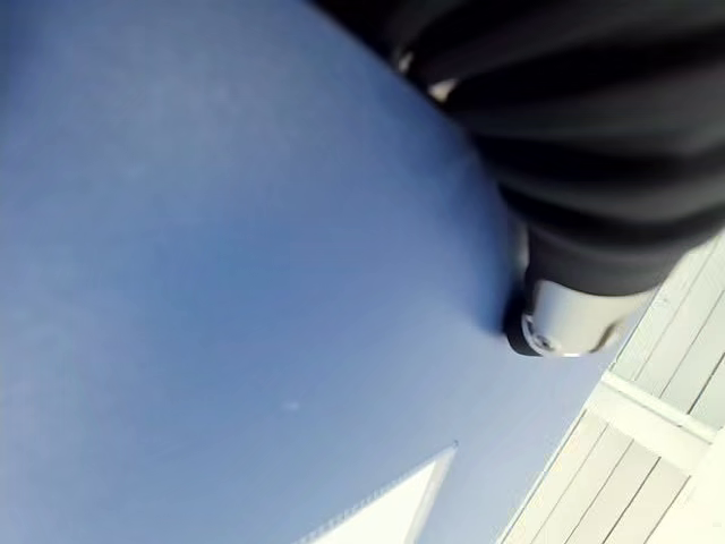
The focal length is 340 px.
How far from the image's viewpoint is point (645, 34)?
0.210 feet

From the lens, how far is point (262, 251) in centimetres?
7.1

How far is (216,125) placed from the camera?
0.049 m

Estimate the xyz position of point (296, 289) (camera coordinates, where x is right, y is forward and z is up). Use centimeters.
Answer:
(-1.8, 8.0, -0.2)

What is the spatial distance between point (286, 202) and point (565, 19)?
0.211 ft

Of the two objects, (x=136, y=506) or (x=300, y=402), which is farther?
(x=300, y=402)

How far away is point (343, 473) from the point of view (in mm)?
118

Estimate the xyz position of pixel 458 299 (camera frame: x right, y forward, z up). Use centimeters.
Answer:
(3.0, 12.2, -0.6)

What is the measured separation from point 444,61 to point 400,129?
1.5 cm

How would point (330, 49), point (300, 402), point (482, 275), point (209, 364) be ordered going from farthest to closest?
point (482, 275) → point (300, 402) → point (209, 364) → point (330, 49)

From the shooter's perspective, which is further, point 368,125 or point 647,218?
point 647,218

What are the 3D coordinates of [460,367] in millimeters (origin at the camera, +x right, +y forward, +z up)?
(36, 140, -35)

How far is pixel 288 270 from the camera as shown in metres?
0.077

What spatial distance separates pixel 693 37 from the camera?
2.46 inches

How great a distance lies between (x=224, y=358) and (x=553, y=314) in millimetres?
114

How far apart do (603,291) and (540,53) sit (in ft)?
0.254

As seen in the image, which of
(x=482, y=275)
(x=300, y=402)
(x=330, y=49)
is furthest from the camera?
(x=482, y=275)

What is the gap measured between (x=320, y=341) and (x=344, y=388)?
0.022m

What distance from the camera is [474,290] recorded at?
0.125 meters

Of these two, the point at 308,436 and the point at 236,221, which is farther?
the point at 308,436

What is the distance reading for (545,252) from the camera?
0.385 feet

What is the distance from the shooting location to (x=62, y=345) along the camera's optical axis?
0.167 feet

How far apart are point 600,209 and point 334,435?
0.098 m
